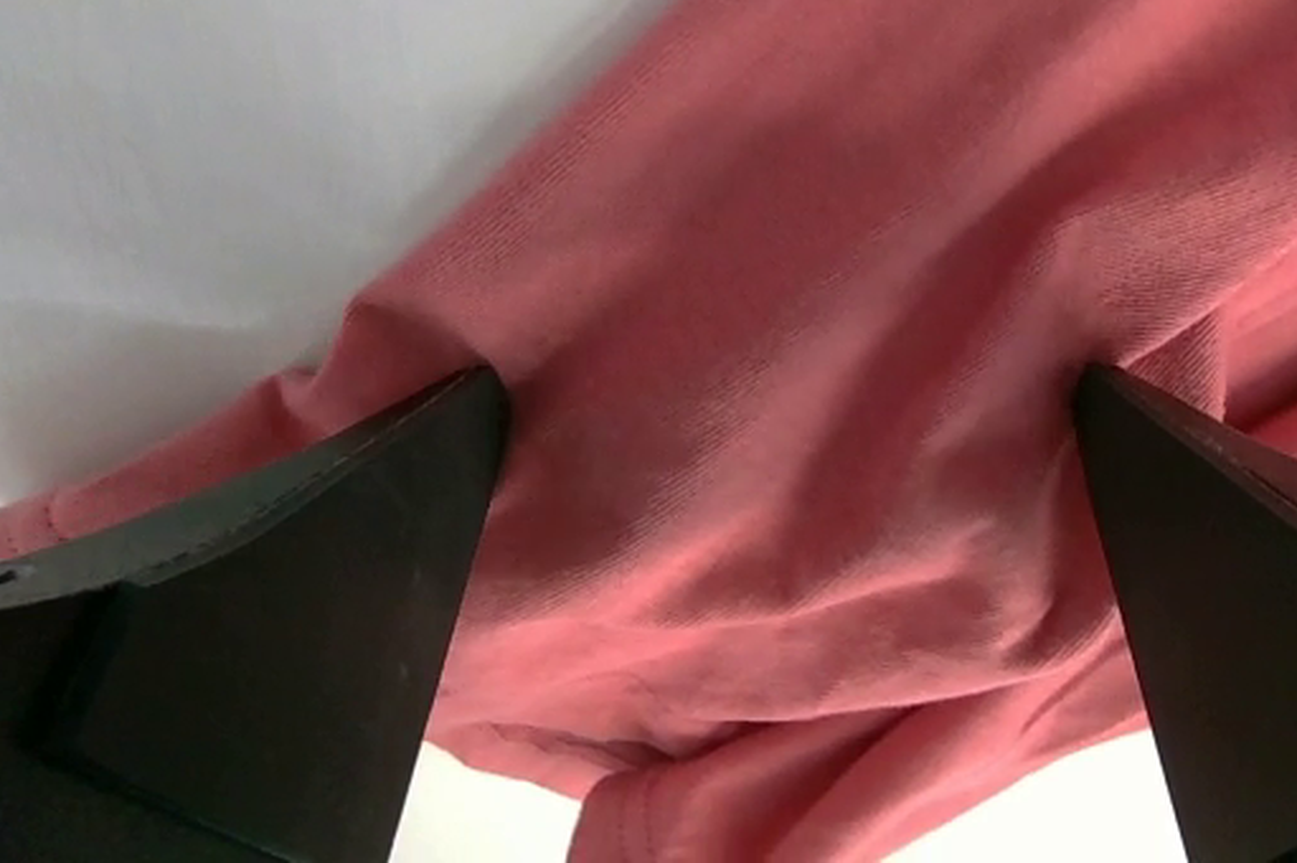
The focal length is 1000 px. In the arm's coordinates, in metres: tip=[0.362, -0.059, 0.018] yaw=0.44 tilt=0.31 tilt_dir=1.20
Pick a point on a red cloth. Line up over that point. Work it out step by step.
Red cloth: at (1163, 49)
Where the gripper would land: (753, 403)
Offset right in the image: about 0.052 m
Offset up in the image: about 0.053 m
Image right, in the arm's axes = (cos(yaw), sin(yaw)) = (cos(0.44), sin(0.44)) = (0.905, 0.426)
Image up, in the arm's axes = (-sin(yaw), cos(yaw)) = (-0.426, 0.905)
Move = offset right * image right + offset up * image up = 0.052 * (0.905, 0.426) + 0.053 * (-0.426, 0.905) = (0.024, 0.070) m
Goal = tip + move = (0.362, -0.059) + (0.024, 0.070) = (0.386, 0.011) m
Length of the move = sqrt(0.024^2 + 0.070^2) = 0.074 m
Lined up before moving (within 0.02 m)? 0.074 >= 0.02, so no
